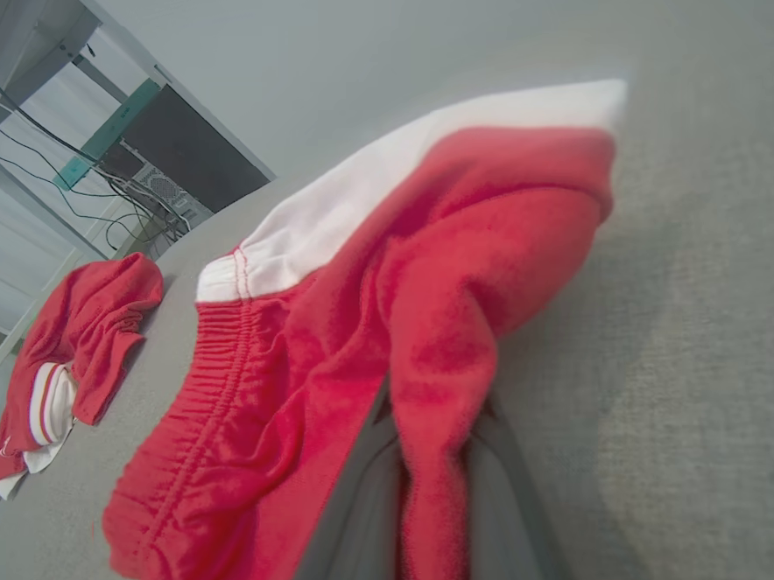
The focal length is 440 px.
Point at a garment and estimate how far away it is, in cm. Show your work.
Pixel: (81, 338)
Edge pixels: (5, 498), (122, 258)
Size in pixels = sqrt((122 - 5)^2 + (498 - 258)^2) = 267 px
Real size: about 23.5 cm
Depth = focal length * real size / size in pixels = 440 * 23.5 / 267 = 38.7 cm
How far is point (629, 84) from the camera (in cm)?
19.1
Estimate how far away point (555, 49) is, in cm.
26.6
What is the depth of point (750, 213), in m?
0.123
